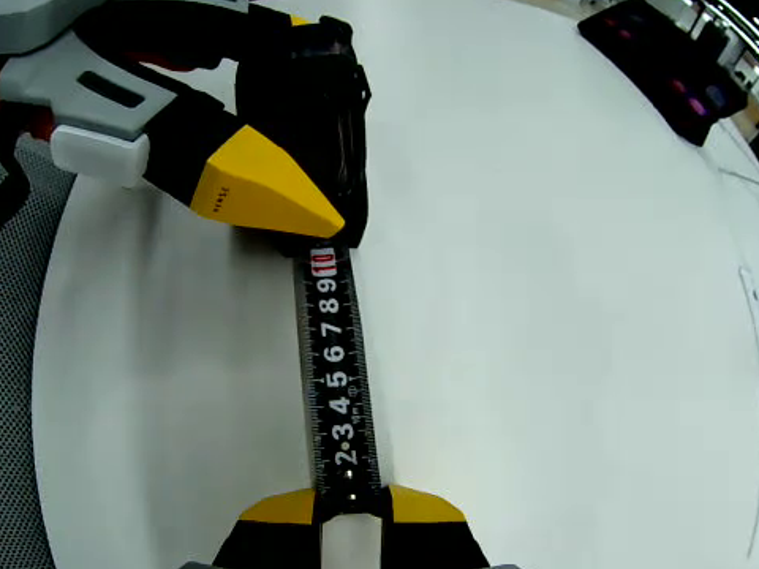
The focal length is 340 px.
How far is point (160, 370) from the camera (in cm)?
14.1
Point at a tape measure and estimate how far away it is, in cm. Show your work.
Position in the image: (334, 362)
Endpoints: (304, 383), (365, 376)
Size in pixels = √((365 - 304)² + (383 - 376)²) = 61 px
Physical size ≈ 2.2 cm
Depth = focal length × physical size / size in pixels = 340 × 2.2 / 61 = 12.3 cm
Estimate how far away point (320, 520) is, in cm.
8.0
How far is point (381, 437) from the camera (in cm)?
13.0
